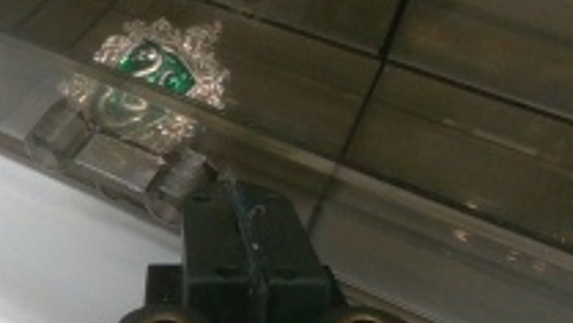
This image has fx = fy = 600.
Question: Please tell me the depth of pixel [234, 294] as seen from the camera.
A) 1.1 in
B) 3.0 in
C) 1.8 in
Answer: B

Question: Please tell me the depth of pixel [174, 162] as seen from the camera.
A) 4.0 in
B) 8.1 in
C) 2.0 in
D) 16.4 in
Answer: A

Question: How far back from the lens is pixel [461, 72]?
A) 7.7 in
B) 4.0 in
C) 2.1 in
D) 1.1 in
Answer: B

